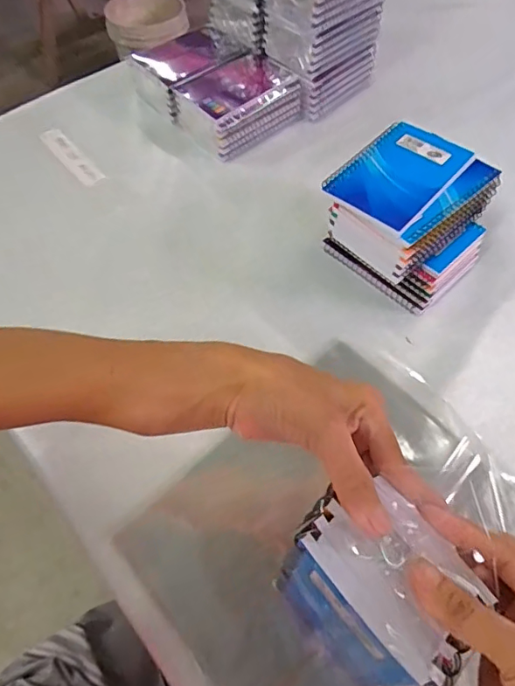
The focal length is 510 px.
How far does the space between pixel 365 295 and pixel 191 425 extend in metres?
0.271

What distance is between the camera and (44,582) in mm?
1202

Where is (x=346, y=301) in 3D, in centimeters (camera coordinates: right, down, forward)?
(9.1, -4.4, 51.3)

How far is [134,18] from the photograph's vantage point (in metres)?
2.022

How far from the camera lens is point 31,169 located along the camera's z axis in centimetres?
64.5

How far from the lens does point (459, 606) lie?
24.5 cm

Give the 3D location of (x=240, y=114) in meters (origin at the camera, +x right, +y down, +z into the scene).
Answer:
(-0.020, -0.273, 0.588)

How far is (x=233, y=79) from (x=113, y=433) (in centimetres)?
48.3

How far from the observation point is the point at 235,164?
2.037 ft

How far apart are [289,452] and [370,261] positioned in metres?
0.206

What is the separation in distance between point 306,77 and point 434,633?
0.603m

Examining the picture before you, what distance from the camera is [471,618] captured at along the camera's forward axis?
239 mm

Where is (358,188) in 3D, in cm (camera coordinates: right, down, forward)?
(9.0, -13.8, 44.0)

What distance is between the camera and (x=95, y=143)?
2.145 ft

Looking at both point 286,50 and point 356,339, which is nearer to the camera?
point 356,339

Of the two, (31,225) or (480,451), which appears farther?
(31,225)

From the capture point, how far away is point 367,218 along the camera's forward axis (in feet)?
1.383

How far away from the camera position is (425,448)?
435 millimetres

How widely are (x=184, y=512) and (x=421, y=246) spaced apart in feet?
1.086

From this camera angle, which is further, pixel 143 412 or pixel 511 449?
pixel 511 449

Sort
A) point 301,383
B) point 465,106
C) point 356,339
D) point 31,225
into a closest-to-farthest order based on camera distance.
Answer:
point 301,383 < point 356,339 < point 31,225 < point 465,106

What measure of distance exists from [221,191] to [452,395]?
0.339 m

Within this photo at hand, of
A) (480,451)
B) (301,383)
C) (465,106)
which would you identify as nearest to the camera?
(301,383)
